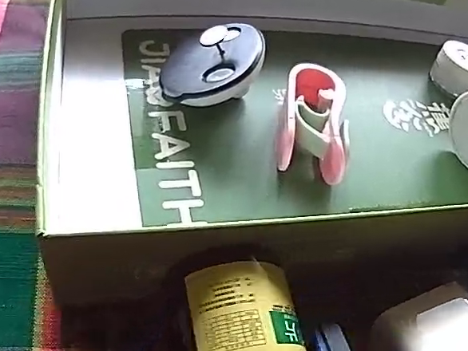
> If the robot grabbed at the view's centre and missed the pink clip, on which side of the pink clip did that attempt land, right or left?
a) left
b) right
a) left
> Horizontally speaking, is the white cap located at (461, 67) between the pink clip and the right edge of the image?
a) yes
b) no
a) yes
